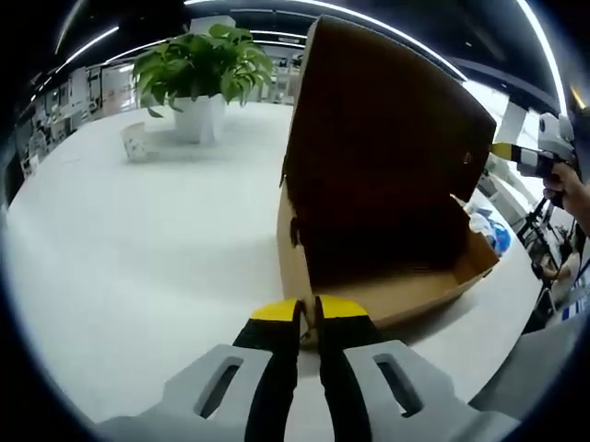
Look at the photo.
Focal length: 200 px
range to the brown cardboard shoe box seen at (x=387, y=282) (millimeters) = 222
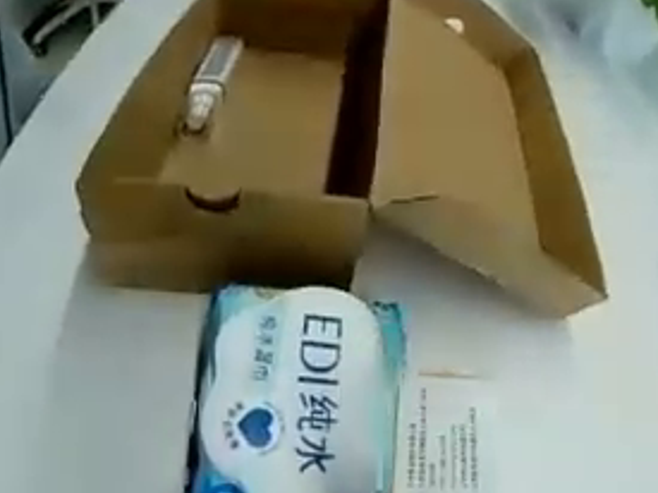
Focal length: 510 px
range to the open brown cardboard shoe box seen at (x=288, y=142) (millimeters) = 392
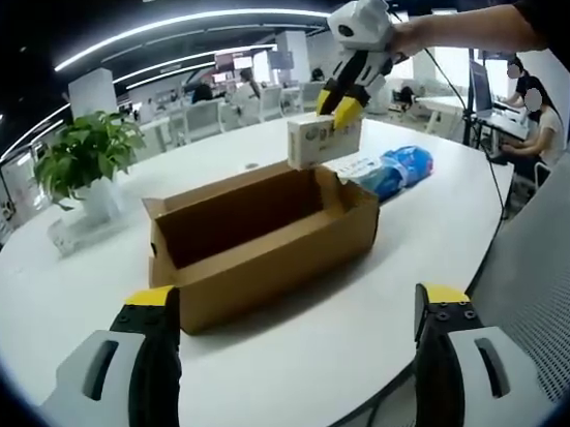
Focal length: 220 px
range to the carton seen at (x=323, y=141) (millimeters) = 267
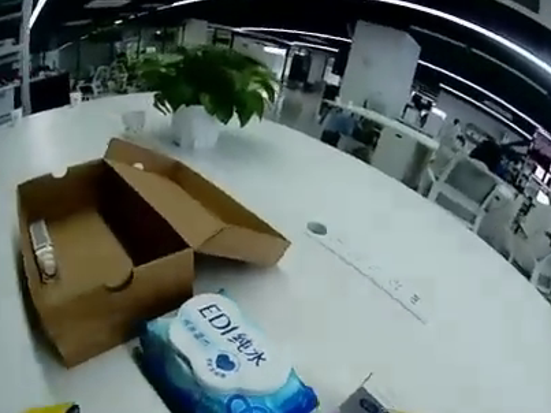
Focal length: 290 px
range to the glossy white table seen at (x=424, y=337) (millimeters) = 347
